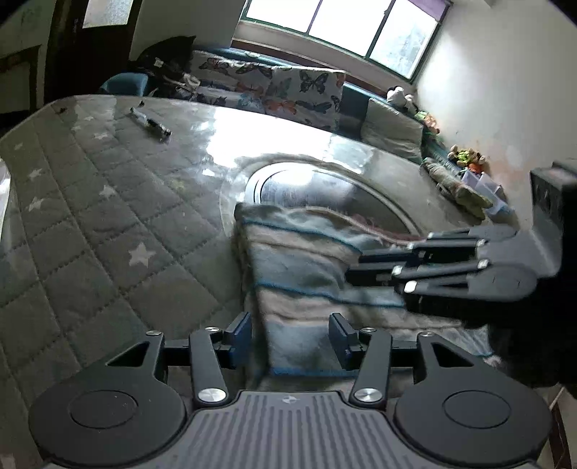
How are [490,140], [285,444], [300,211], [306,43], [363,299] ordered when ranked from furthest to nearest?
[306,43] > [490,140] > [300,211] > [363,299] > [285,444]

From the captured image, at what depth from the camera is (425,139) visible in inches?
84.88

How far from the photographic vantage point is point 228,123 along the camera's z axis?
0.453 m

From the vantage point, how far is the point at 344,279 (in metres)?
0.231

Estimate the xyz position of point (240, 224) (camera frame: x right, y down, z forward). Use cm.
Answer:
(-4.4, -2.5, 23.3)

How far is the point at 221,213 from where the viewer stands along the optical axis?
270mm

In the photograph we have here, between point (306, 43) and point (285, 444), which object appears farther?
point (306, 43)

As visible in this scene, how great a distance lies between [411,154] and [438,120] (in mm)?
807

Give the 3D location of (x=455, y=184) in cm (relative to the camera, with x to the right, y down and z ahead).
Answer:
(42.5, -17.8, 58.6)

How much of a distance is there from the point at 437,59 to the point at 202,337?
11.322ft

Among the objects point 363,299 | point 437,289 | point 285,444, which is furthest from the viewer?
point 363,299

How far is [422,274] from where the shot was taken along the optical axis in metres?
0.168

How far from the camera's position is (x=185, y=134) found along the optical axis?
0.374m

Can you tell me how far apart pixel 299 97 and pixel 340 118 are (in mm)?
425

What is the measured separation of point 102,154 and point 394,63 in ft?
10.687

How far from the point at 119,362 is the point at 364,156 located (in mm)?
599

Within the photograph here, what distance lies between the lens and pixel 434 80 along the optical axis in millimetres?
2211

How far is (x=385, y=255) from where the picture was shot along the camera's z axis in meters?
0.221

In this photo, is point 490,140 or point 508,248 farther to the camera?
point 490,140

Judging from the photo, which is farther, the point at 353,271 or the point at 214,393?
the point at 353,271

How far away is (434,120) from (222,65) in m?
2.054

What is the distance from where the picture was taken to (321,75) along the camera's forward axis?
5.377ft

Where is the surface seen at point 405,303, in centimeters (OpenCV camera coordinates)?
(7.4, 3.2, 15.9)
